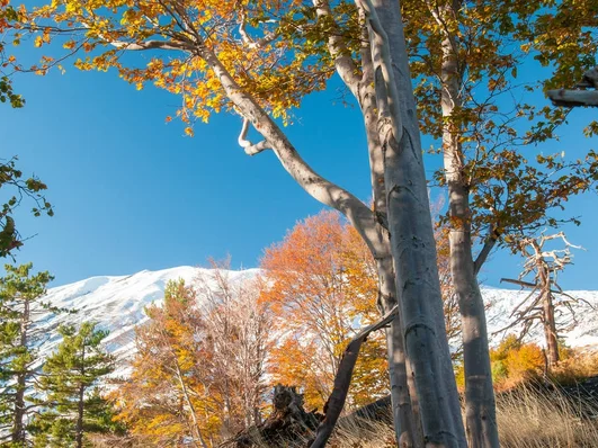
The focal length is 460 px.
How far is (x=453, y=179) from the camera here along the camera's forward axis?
220 inches

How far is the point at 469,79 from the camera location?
5853 millimetres

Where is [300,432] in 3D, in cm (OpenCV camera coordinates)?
(2, 355, 786)

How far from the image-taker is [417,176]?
298 cm

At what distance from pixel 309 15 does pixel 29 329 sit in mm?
24183

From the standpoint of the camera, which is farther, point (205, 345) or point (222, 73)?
point (205, 345)

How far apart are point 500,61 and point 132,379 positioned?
54.5ft

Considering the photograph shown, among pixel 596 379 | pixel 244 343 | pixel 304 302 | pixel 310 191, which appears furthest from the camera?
pixel 304 302

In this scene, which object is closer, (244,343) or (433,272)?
(433,272)

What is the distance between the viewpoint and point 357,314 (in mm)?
15812

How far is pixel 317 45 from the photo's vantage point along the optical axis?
5.25 metres

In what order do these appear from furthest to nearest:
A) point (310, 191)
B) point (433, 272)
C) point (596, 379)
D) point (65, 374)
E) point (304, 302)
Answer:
point (65, 374) > point (304, 302) > point (596, 379) > point (310, 191) > point (433, 272)

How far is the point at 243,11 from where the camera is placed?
642cm

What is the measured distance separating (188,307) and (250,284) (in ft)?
11.7

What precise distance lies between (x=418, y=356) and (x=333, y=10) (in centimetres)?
423

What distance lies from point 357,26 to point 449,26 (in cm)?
159

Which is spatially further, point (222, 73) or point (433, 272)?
point (222, 73)

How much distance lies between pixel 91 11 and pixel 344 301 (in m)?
12.2

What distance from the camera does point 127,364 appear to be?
1901 cm

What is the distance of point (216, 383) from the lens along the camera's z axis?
1429 centimetres

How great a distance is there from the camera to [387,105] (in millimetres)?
3090

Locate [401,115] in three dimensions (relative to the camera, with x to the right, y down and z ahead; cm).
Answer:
(68, -73, 311)

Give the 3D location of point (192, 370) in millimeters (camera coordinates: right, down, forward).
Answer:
(-3949, 5425, 17024)
